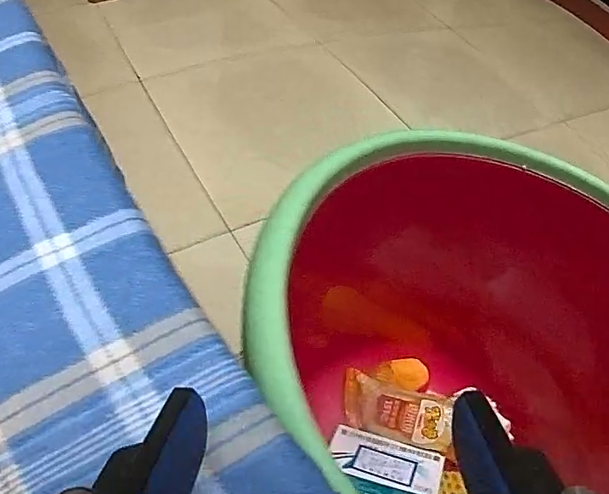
Which has the larger distance to the camera, the spot at pixel 278,391 or the spot at pixel 422,247?
(A) the spot at pixel 278,391
(B) the spot at pixel 422,247
(B)
The spot at pixel 6,333 is how far from the spot at pixel 368,83?
(A) 122.7 cm
(B) 56.0 cm
(C) 25.6 cm
(D) 11.7 cm
(A)
Give the depth of the spot at pixel 465,98 relative to the camera.
(A) 31.7 cm
(B) 64.2 cm
(C) 129.8 cm
(C)
What's the camera depth reading for the spot at pixel 378,232?
(A) 29.1 cm
(B) 61.8 cm
(A)
distance from camera to the spot at pixel 438,79?
(A) 69.0 cm
(B) 133.3 cm
(B)
Let me check the distance from the spot at pixel 465,98 to the spot at pixel 278,391.
(A) 84.2 cm
(B) 129.3 cm
(B)
i need the depth for the spot at pixel 368,83
(A) 260.0 cm
(B) 126.3 cm
(C) 535.1 cm
(D) 1101.4 cm
(B)
How far do you reckon the spot at pixel 378,232 is from the spot at pixel 422,247?
(A) 4.2 cm
(B) 7.5 cm
(C) 13.2 cm
(A)
